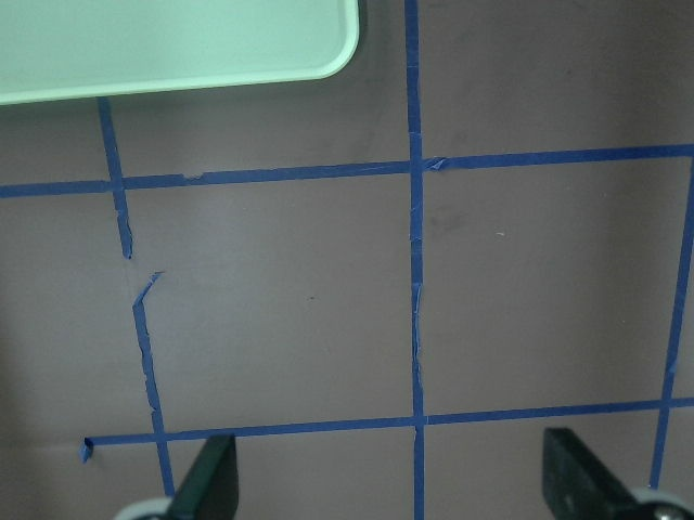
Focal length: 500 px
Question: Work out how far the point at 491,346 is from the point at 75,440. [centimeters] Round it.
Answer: 39 cm

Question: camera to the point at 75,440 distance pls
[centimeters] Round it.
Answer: 47 cm

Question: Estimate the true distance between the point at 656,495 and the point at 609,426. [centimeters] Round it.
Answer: 10 cm

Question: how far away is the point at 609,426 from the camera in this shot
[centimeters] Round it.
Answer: 48 cm

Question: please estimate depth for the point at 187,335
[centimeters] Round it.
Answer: 44 cm

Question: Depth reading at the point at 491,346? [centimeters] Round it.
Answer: 46 cm

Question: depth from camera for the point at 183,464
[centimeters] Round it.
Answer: 48 cm

